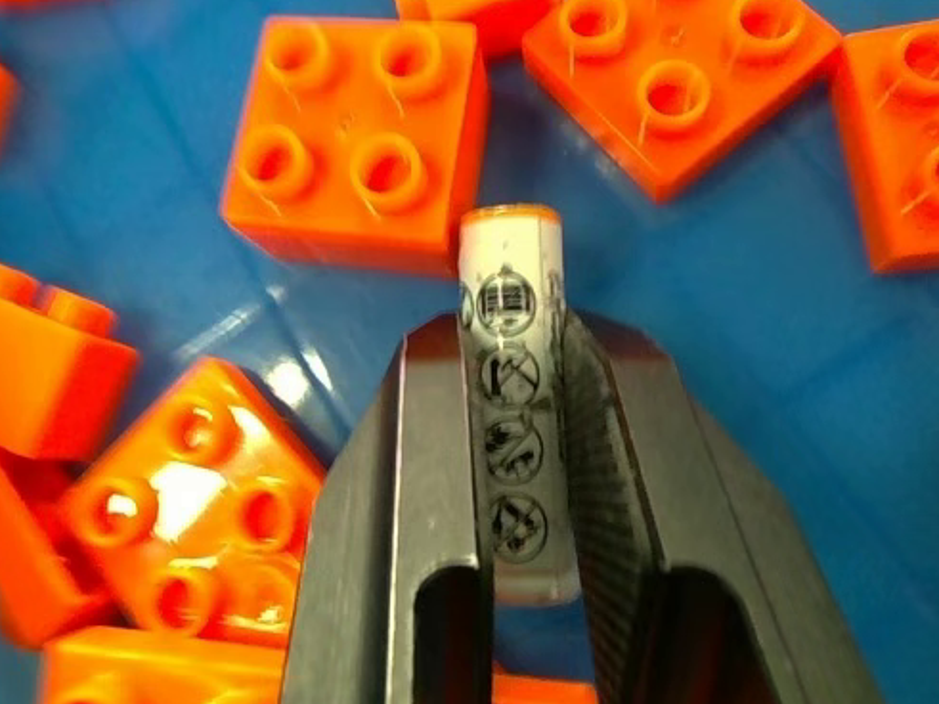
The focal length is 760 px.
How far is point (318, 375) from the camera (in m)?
0.117
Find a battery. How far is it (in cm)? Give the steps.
Position in the image: (511, 257)
Opposite edges: (507, 207), (526, 603)
Apparent size = √((526 - 507)² + (603 - 207)²) = 396 px
Actual size ≈ 4.8 cm
Depth = focal length · actual size / apparent size = 760 · 4.8 / 396 = 9.2 cm
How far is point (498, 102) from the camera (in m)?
0.122
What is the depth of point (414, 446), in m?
0.069
